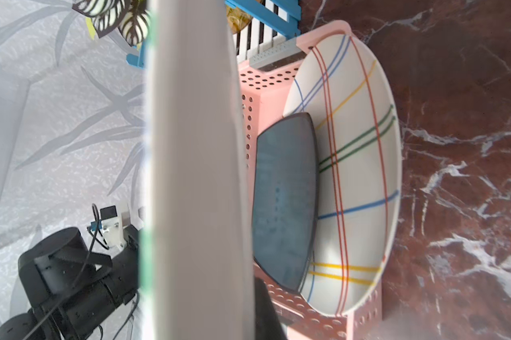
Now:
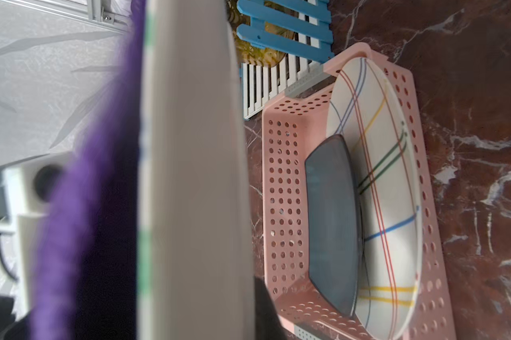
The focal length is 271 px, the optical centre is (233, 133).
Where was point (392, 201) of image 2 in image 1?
[357, 183]
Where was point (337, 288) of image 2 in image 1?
[282, 263]
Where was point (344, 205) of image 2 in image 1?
[301, 183]
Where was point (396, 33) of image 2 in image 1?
[365, 21]
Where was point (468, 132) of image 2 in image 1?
[419, 126]
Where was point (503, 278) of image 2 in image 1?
[429, 257]
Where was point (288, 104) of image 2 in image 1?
[249, 75]
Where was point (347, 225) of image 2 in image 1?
[302, 204]
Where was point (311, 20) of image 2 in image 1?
out of view
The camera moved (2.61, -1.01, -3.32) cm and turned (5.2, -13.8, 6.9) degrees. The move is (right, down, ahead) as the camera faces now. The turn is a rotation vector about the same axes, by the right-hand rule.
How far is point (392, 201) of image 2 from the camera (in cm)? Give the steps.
Match in image 1: (357, 183)
Lens distortion: small
With the camera's turn undone = (357, 183) rotated by (-5.2, 13.8, -6.9) degrees = (460, 197)
Shift in x = 460 − 392 = 68 px
Pixels from centre = 460 − 233 = 227 px
Depth = (focal length × move right − pixels from centre × move ahead) ÷ shift = (271 × 2.61 − 227 × (-3.32)) ÷ 68 = (707.31 − (-753.64)) ÷ 68 = 1460.95 ÷ 68 = 21.5 cm
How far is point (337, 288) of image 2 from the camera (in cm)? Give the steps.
Match in image 1: (282, 263)
Lens distortion: small, but non-square pixels can throw off triangulation
Depth ≈ 29.5 cm
